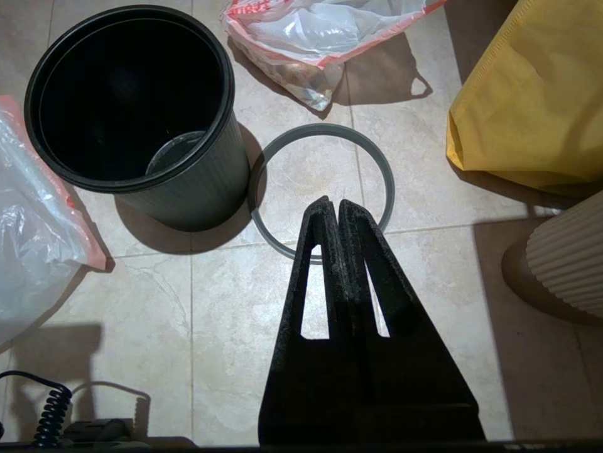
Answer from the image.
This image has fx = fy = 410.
Input: How far is pixel (441, 193) from where the picture was taken in centimeters? Round it.
Output: 70 cm
Input: Quick one: depth of pixel (110, 89) in centimeters? Round it.
Output: 60 cm
Input: What is the direct line distance between pixel (225, 436) and pixel (154, 117) in centimeters? Round it.
Output: 53 cm
Input: What's the range from the camera to pixel (174, 413) in centimeters? Round it.
Output: 63 cm
Input: the camera and pixel (231, 284) more than 50 cm apart? (yes/no)
Output: yes
